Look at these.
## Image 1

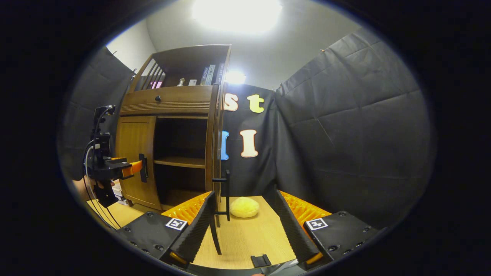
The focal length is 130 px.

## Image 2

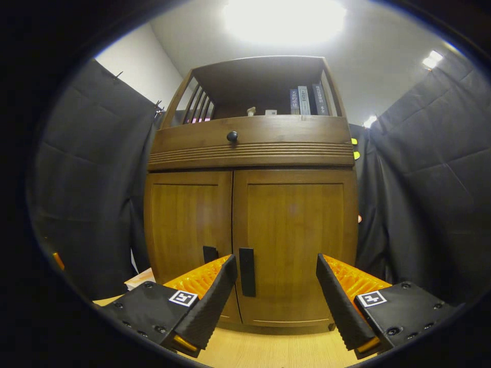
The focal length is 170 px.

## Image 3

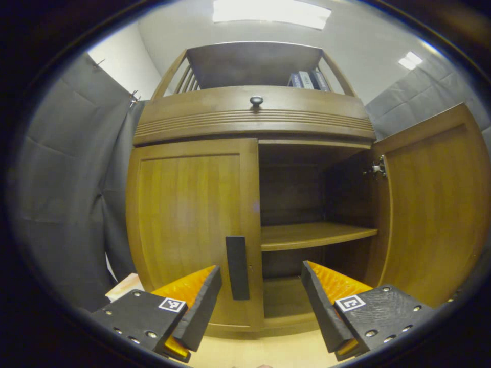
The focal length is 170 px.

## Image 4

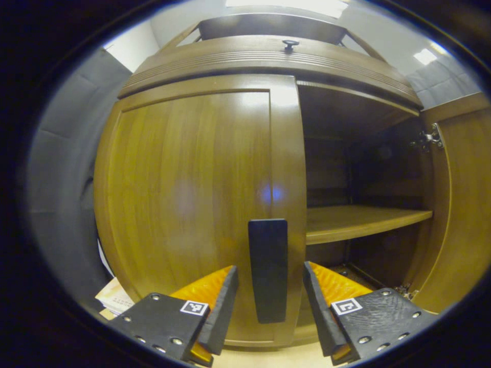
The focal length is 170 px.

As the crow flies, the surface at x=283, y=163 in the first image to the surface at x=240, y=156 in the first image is 18.1 in.
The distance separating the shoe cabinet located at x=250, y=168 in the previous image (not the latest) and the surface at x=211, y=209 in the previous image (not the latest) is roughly 1.8 in.
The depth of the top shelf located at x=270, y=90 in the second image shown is 27.7 in.
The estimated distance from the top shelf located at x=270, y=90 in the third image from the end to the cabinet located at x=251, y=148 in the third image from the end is 22.1 in.
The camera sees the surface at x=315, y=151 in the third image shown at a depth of 6.3 in.
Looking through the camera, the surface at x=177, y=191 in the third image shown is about 4.9 in away.
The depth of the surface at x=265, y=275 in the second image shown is 12.4 in.
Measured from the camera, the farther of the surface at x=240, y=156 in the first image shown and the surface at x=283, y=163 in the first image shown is the surface at x=240, y=156 in the first image shown.
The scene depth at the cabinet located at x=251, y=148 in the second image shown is 14.7 in.
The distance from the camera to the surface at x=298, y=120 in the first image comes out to 38.6 in.
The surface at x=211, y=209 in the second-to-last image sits 4.8 in from the camera.
